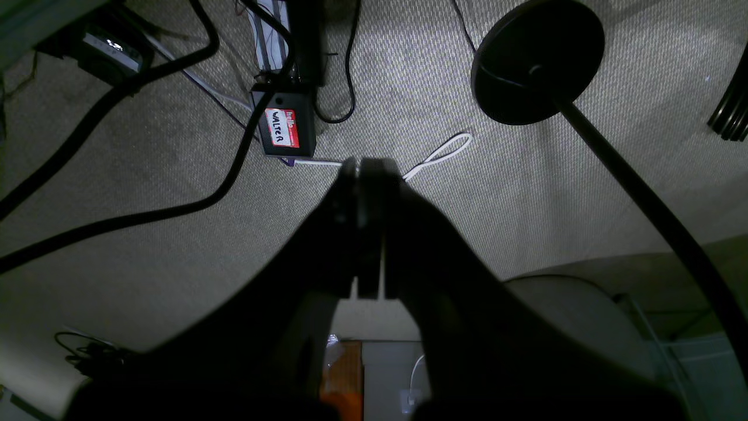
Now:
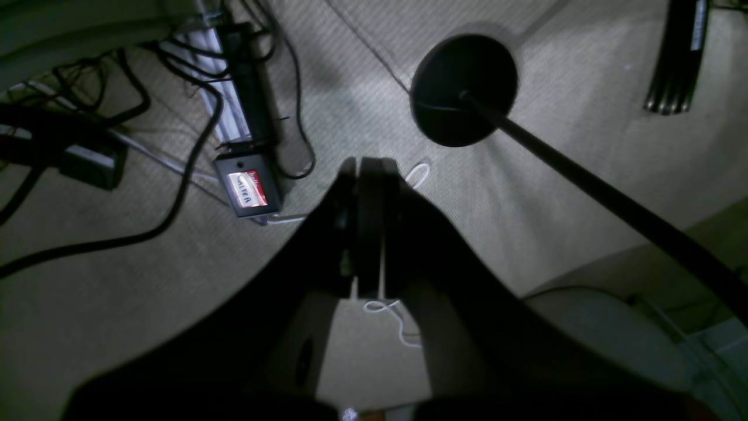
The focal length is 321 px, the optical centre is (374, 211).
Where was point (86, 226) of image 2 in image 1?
[103, 127]
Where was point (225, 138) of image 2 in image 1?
[266, 66]
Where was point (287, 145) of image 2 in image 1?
[329, 84]
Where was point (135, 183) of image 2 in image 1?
[158, 92]
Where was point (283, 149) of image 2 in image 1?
[324, 89]
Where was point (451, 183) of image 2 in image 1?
[488, 158]
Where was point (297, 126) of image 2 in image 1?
[344, 66]
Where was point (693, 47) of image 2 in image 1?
out of view
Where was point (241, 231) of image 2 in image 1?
[263, 164]
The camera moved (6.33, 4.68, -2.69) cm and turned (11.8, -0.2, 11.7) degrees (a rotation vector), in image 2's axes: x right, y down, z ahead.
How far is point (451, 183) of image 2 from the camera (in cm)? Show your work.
In image 1: (488, 158)
Lens distortion: small
With the camera's turn undone = (488, 158) rotated by (-11.8, 0.2, -11.7) degrees = (481, 202)
Disparity in x = 481 - 451 = 30 px
Pixels from centre = 481 - 374 = 107 px
Depth = (focal length * move right - pixels from centre * move ahead) / disparity = (321 * 6.33 - 107 * (-2.69)) / 30 = (2031.93 - (-287.83)) / 30 = 2319.76 / 30 = 77.3 cm
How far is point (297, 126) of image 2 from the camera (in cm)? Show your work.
In image 1: (344, 66)
Lens distortion: small
With the camera's turn undone = (344, 66) rotated by (-11.8, 0.2, -11.7) degrees = (327, 148)
Disparity in x = 327 - 297 = 30 px
Pixels from centre = 327 - 374 = -47 px
Depth = (focal length * move right - pixels from centre * move ahead) / disparity = (321 * 6.33 - (-47) * (-2.69)) / 30 = (2031.93 - 126.43) / 30 = 1905.5 / 30 = 63.5 cm
